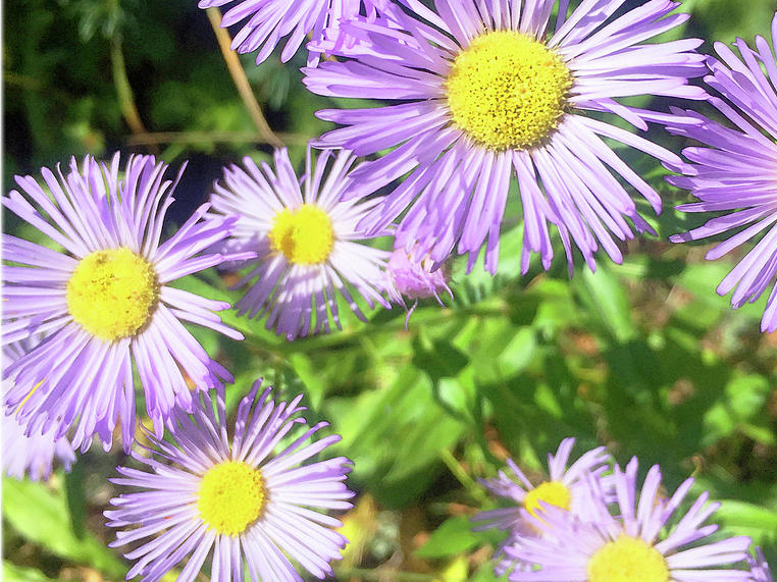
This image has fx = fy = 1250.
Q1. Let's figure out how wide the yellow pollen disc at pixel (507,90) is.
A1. It measures about 1.3 cm.

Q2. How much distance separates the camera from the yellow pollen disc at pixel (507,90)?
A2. Around 13.7 cm.

